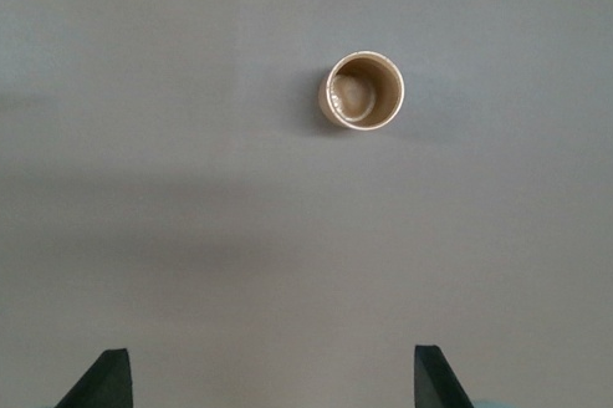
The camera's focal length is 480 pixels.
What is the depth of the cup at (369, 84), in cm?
56.0
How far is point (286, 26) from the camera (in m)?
0.60
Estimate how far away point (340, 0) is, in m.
0.60
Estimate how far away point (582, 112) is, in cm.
62.6
